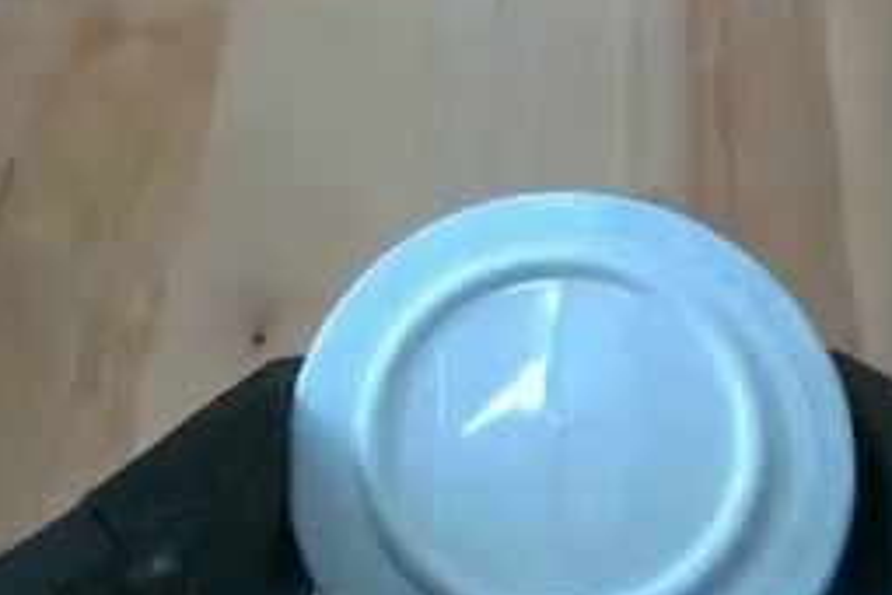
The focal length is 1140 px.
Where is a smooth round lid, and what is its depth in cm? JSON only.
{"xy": [568, 446], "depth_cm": 8.5}
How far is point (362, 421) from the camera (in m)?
0.087
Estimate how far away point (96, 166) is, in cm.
24.6
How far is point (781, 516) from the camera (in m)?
0.083
